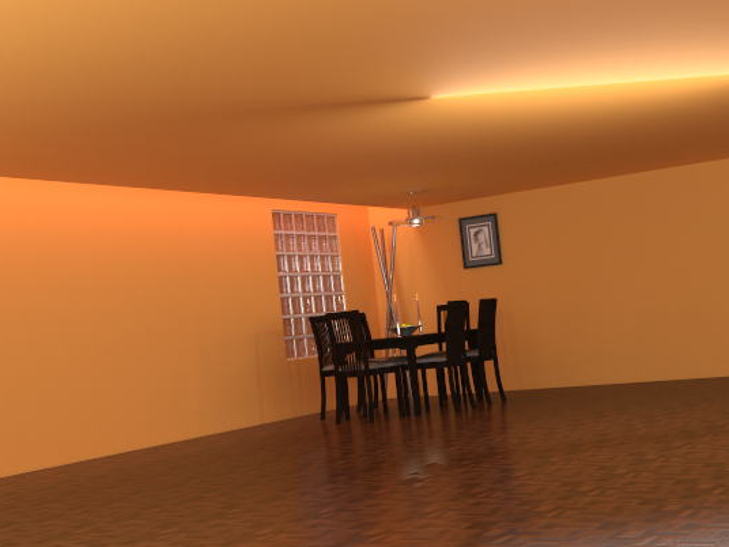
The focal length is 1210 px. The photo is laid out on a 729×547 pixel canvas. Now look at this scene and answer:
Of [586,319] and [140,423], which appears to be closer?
[140,423]

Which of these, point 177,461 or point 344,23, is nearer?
point 344,23

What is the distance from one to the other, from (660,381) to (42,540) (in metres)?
6.68

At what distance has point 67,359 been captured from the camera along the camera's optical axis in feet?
24.8

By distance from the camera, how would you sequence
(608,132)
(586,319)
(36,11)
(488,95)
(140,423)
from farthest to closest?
(586,319)
(140,423)
(608,132)
(488,95)
(36,11)

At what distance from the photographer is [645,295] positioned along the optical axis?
33.2 feet

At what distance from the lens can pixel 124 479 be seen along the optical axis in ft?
20.3

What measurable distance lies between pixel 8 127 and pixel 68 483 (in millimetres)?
2007

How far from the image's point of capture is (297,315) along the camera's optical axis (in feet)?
33.0

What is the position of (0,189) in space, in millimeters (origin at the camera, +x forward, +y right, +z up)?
(7223, -2220, 512)

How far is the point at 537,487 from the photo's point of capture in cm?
455

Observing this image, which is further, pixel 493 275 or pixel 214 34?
pixel 493 275

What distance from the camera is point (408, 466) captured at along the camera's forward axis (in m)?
5.64

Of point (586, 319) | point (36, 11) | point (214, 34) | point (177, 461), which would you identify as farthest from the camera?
point (586, 319)

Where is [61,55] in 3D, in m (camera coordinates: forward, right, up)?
(4.17, -1.06, 0.77)

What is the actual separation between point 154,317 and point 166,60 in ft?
13.7

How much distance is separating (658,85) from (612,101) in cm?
36

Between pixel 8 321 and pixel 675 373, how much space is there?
549 centimetres

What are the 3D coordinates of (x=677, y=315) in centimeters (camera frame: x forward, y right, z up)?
(1001, 253, -34)

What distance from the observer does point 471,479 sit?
4958 mm

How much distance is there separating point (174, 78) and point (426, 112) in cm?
177

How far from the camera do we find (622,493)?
167 inches

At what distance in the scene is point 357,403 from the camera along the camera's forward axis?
10.8 metres
